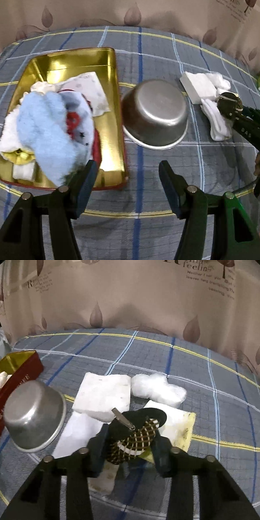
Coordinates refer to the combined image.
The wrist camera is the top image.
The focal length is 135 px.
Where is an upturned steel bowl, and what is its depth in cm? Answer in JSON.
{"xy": [156, 113], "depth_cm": 18.0}
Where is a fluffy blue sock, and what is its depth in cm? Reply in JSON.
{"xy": [46, 128], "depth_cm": 12.3}
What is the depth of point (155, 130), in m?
0.18
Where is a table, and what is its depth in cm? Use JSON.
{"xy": [151, 47], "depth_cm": 31.5}
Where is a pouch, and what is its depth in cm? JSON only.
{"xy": [228, 104], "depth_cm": 20.7}
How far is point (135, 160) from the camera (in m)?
0.19
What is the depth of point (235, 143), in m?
0.22
